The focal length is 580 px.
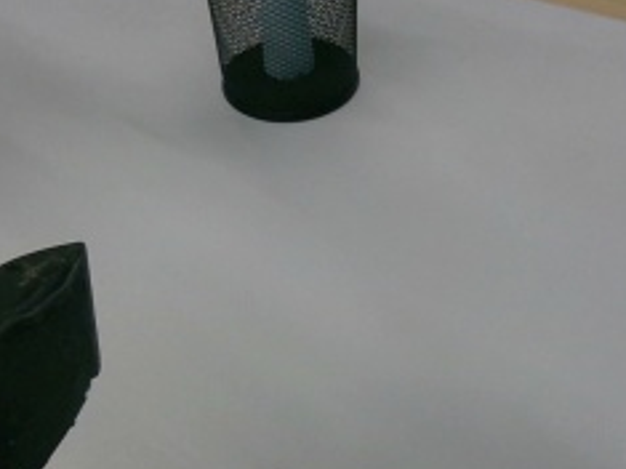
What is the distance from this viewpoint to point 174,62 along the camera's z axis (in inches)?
14.74

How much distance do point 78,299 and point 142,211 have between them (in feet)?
0.71

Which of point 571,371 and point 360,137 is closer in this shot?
point 571,371

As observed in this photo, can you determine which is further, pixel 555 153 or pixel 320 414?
pixel 555 153

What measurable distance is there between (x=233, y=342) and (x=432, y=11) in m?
0.28

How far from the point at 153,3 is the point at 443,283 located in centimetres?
31.6

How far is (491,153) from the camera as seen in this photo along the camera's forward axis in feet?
0.99

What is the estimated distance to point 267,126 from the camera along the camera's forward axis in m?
0.33

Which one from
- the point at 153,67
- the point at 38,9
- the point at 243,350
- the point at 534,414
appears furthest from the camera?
the point at 38,9

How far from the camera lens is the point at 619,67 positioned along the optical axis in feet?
1.13

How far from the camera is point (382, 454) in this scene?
20.2cm

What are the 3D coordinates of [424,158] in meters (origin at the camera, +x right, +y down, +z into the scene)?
(0.059, -0.040, 0.301)

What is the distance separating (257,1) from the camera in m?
0.27

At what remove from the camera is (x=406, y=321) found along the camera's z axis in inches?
9.30

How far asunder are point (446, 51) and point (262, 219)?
0.18 metres

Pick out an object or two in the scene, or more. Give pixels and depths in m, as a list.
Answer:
- cup (281, 14): 0.277 m

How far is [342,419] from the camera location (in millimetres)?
211

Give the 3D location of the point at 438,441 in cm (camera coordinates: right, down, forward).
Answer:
(4.4, 7.3, 20.4)
